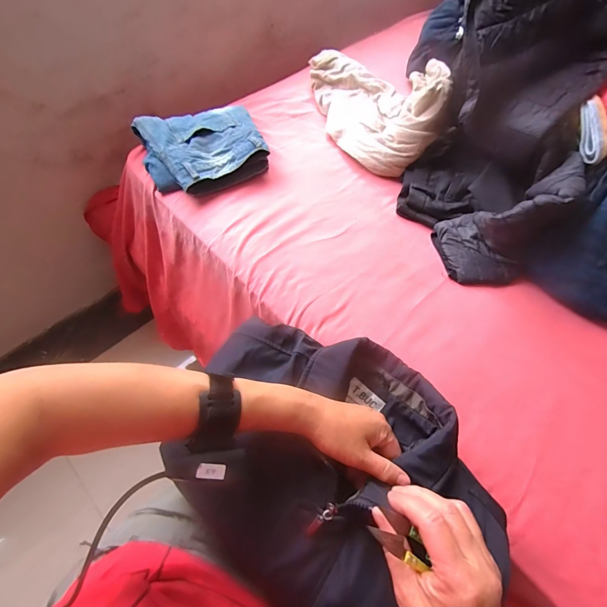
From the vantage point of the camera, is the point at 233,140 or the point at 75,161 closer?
the point at 233,140

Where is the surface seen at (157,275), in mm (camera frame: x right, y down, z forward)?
(-346, -67, 802)

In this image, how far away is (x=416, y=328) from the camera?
57.2cm

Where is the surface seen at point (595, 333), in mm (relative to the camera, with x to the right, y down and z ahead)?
(511, 53, 592)

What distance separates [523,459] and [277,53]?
121.2 cm

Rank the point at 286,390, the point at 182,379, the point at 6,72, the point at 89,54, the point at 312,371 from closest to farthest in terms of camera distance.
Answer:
the point at 182,379 → the point at 286,390 → the point at 312,371 → the point at 6,72 → the point at 89,54

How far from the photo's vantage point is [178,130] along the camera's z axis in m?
0.718

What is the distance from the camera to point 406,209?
692 millimetres

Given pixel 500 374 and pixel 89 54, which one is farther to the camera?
pixel 89 54

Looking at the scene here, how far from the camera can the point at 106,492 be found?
0.882 metres

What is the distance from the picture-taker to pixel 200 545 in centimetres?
41.3

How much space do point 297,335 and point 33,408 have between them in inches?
10.85

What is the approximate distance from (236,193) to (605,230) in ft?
2.157

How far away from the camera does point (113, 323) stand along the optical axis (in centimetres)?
115.7

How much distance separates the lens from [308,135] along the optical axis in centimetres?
81.8

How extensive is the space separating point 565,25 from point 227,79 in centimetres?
79.9

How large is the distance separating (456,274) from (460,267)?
16mm

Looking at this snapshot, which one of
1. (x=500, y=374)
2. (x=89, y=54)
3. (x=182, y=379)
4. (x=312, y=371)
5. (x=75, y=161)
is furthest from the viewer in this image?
(x=75, y=161)

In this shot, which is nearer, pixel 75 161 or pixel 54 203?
pixel 75 161

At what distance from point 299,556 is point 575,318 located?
609 millimetres

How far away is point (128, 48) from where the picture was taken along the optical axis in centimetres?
78.0

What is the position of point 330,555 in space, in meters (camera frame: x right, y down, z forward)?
(0.026, 0.240, 0.321)

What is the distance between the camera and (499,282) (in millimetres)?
625
